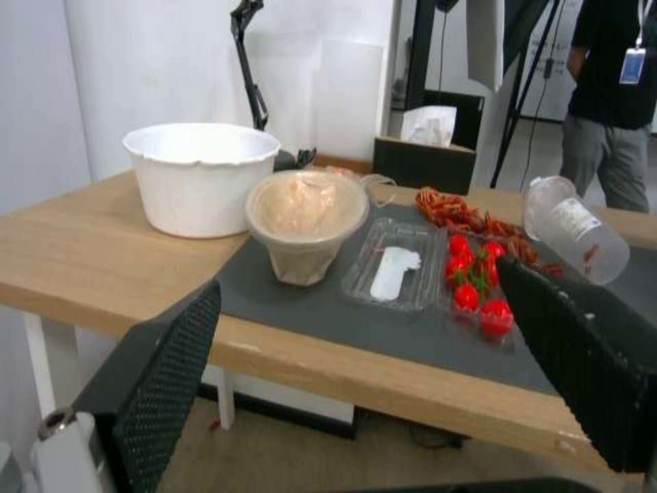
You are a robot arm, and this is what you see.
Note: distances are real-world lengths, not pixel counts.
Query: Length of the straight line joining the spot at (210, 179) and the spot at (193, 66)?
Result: They're about 60.9 centimeters apart.
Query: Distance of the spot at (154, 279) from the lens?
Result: Its depth is about 40.2 centimeters.
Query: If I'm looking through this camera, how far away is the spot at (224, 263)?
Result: It's about 44.5 centimeters away.
